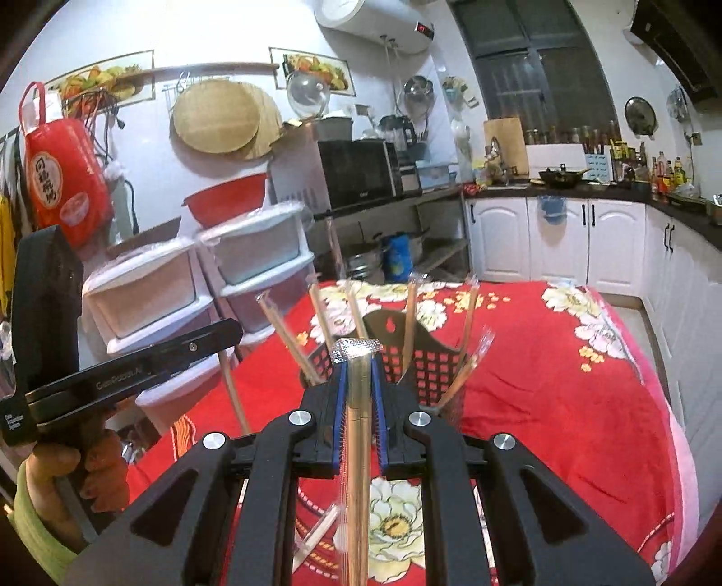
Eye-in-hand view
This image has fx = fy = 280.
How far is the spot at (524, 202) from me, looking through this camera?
139.4 cm, roughly.
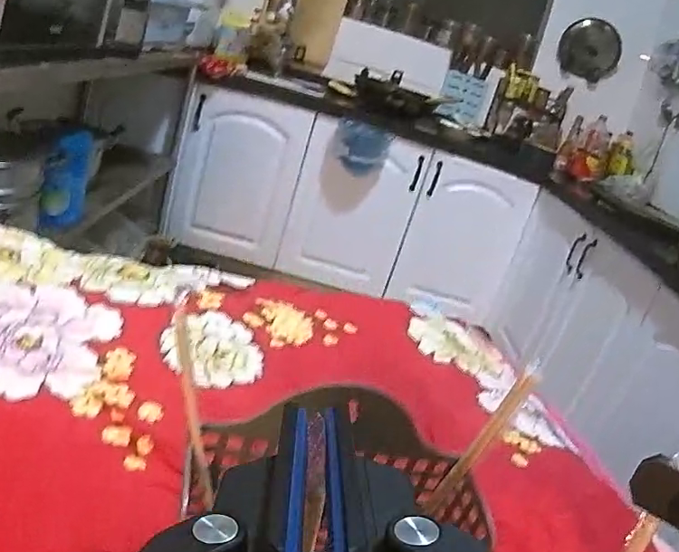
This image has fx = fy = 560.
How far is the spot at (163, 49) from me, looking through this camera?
151.4 cm, roughly.
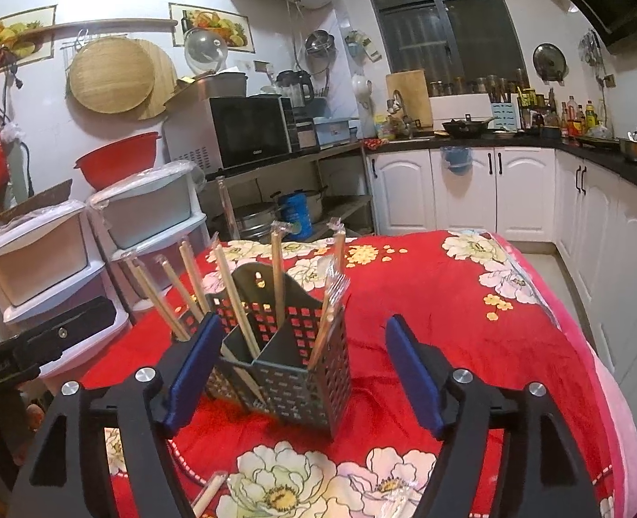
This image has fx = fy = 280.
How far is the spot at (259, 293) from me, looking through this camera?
28.8 cm, roughly.
